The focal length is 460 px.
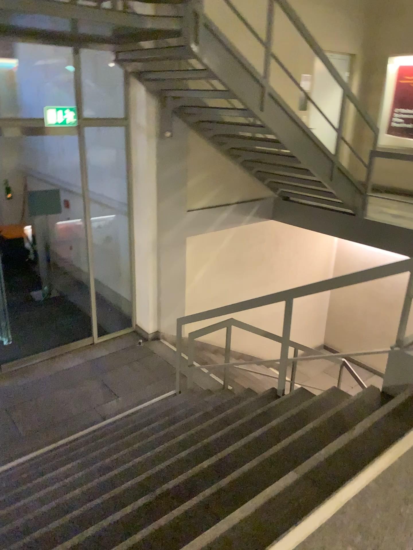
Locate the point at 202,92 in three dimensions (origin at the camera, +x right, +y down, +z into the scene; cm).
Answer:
(-3, -170, 438)

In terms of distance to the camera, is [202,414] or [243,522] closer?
[243,522]

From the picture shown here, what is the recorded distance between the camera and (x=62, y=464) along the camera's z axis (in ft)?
11.5

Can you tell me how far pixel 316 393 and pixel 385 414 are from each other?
0.90m

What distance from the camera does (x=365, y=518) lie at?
1.71 meters

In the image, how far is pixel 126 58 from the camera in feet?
14.2

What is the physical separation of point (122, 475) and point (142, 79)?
3.83m

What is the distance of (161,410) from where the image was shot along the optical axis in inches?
174

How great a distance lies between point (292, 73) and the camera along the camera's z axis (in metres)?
4.78

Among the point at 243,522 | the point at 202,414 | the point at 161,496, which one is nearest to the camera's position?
the point at 243,522

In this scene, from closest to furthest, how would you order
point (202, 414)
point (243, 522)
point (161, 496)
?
point (243, 522) < point (161, 496) < point (202, 414)

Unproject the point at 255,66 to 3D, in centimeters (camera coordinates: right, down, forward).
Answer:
(48, -191, 431)

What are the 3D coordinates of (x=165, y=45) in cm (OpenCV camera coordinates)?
(-33, -187, 381)

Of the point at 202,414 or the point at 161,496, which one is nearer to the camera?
the point at 161,496

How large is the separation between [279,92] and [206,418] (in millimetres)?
3281

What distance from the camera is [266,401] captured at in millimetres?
3607

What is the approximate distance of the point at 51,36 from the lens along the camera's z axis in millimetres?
3455

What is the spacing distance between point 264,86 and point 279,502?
12.3 ft

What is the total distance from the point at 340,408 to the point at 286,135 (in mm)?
3138

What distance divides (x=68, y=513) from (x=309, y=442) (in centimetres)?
138

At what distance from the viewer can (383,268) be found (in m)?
2.95

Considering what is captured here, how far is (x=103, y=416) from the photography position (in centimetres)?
483
